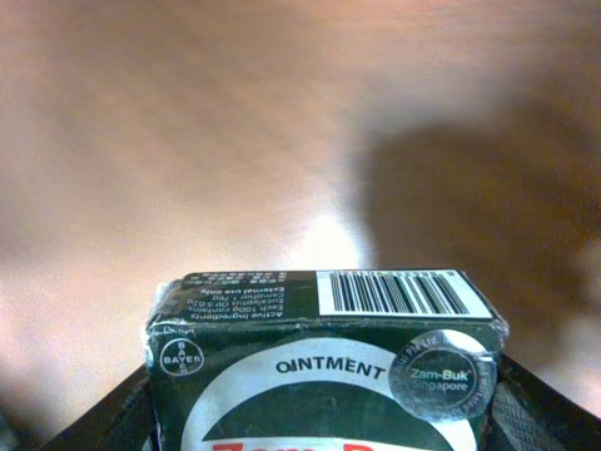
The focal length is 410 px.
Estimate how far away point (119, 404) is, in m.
0.068
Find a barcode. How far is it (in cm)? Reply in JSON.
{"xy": [376, 293], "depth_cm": 7.3}
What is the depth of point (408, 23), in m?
0.099
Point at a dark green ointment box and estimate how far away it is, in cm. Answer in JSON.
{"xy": [314, 361], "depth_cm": 6.8}
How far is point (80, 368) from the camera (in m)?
0.286
